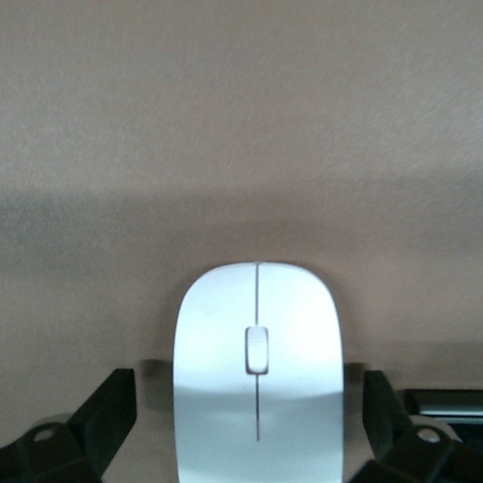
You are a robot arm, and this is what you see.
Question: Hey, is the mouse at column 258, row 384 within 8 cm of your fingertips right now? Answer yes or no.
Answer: yes

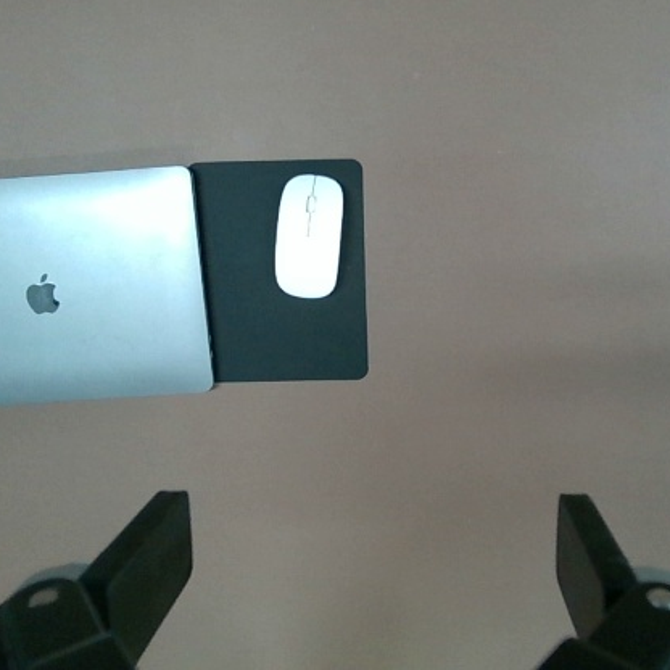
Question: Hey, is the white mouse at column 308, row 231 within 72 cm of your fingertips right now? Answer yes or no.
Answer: yes

